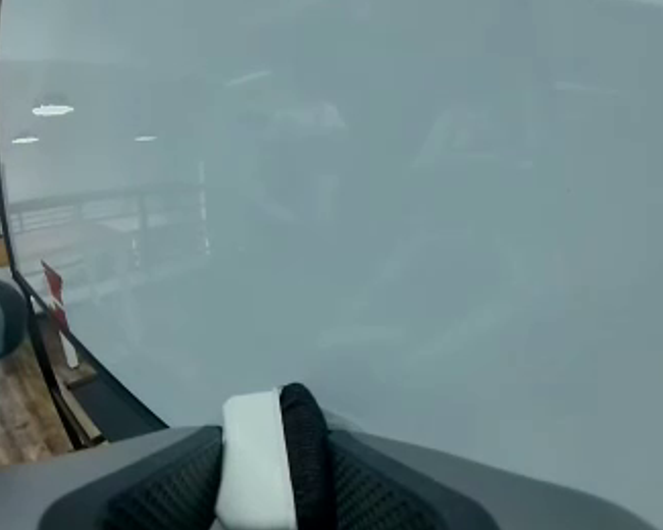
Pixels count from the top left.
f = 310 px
Operator: is the point at column 457, row 100 nearer to camera compared to the point at column 396, row 374
(yes/no)
Robot: yes
Operator: How much larger is the depth of the point at column 196, row 372 than that of the point at column 517, row 445?
Robot: 0.086m
Operator: Camera distance of the point at column 217, row 382?
Robot: 0.162m
Operator: Find the depth of the point at column 156, row 241.
Robot: 0.163m
Operator: What's the camera depth reading for the point at column 160, row 441?
Robot: 0.081m
Operator: How far are the point at column 517, row 445 and the point at column 160, row 441 from each other?
Robot: 0.115m
